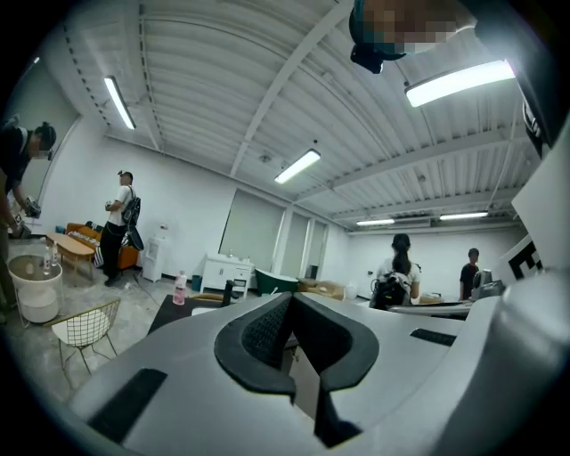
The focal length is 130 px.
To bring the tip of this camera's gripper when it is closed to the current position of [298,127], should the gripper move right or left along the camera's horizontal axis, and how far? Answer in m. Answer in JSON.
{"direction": "right", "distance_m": 0.143}

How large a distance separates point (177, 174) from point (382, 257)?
20.186ft

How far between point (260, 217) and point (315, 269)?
2.491 meters

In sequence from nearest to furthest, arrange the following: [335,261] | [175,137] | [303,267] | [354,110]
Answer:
[354,110]
[175,137]
[303,267]
[335,261]

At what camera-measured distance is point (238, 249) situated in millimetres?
3117

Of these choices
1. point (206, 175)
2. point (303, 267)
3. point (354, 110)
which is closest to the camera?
point (354, 110)

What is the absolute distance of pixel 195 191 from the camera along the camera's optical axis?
2624 mm

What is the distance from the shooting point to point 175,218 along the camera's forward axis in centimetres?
237.5

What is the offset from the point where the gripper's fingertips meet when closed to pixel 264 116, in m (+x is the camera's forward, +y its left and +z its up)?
(1.340, 0.302, 1.511)

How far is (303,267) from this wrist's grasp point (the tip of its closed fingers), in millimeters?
4097

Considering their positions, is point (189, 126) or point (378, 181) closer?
point (189, 126)

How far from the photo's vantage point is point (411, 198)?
232.4 cm

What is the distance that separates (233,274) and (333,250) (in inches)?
134.54

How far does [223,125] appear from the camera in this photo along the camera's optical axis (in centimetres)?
165.4

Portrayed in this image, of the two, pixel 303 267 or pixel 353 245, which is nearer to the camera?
pixel 303 267

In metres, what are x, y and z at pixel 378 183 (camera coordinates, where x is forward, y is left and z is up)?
(2.276, -1.769, 0.877)

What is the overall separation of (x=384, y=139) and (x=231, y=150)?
2522 millimetres

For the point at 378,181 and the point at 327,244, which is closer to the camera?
the point at 378,181

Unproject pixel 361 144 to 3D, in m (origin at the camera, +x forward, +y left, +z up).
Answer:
(1.570, -1.027, 1.162)

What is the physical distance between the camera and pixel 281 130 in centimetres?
165.8

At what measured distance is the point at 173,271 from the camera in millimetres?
2275

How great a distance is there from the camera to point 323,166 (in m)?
2.286

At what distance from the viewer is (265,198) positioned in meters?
3.550

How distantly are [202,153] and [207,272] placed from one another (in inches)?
97.31

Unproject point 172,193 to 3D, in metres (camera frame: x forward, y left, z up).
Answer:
(2.347, 2.489, 0.738)

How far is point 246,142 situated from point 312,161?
3.409 feet

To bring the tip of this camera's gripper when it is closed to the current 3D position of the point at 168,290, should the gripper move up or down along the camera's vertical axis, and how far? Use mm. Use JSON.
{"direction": "down", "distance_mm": 1040}
